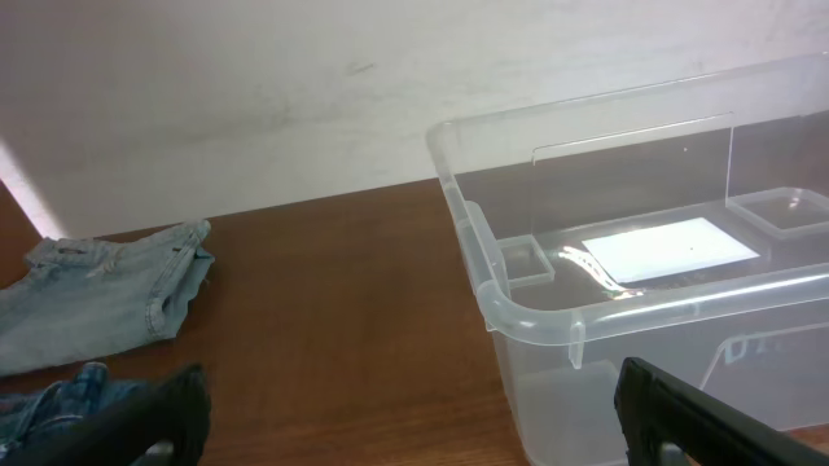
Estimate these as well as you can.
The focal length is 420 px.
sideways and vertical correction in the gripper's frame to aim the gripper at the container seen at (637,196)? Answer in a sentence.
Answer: Move the gripper 22.9 centimetres right and 8.2 centimetres down.
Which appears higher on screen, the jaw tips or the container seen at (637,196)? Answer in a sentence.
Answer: The container seen at (637,196) is higher in the photo.
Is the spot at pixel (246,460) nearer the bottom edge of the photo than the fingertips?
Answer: Yes.
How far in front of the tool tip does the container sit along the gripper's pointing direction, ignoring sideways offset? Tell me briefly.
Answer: 33.5 centimetres.
